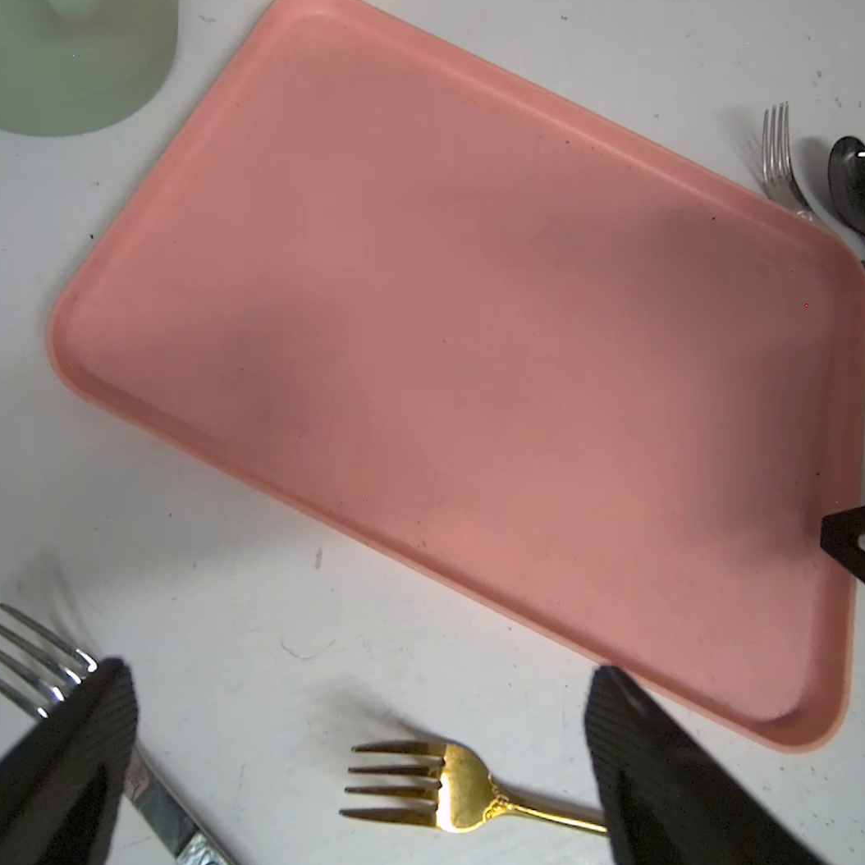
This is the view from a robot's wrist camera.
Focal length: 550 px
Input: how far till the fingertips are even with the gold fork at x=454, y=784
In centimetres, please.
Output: Approximately 6.1 centimetres.
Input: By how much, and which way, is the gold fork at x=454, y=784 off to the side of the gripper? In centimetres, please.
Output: 3.4 centimetres right, more or less.
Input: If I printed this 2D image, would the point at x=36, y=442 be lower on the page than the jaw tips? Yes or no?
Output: No.
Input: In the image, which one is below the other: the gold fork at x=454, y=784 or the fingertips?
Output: In the image, the gold fork at x=454, y=784 is below the fingertips.
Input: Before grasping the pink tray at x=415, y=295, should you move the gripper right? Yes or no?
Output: Yes
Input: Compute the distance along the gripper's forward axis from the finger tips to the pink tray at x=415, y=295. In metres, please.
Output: Something like 0.207 metres.
